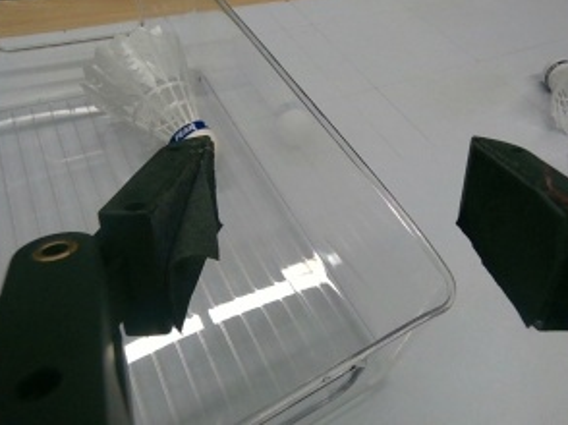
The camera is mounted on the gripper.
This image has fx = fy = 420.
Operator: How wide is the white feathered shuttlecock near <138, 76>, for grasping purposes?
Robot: Just about 0.054m.
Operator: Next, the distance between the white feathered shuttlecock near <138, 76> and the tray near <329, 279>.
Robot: It comes to 0.152m.
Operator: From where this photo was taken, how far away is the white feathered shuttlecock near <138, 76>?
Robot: Roughly 0.230m.
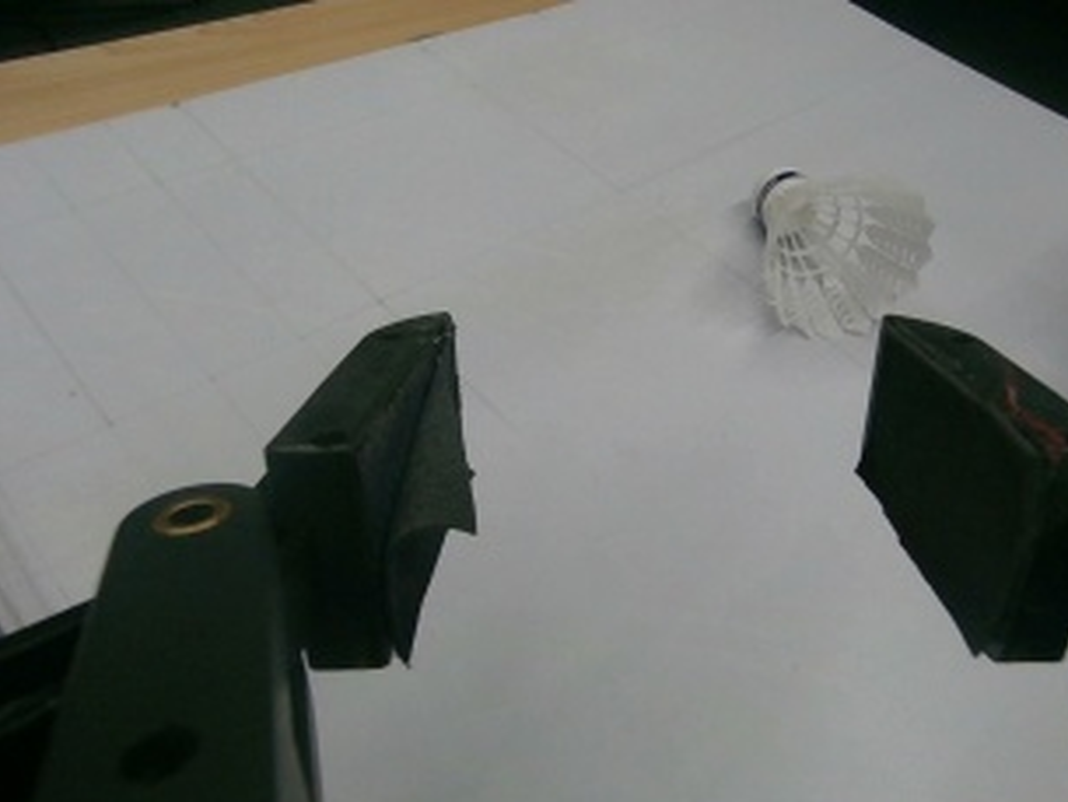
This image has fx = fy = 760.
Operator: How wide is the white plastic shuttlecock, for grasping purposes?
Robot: Just about 0.058m.
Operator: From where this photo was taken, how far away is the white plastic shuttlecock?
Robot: Roughly 0.290m.
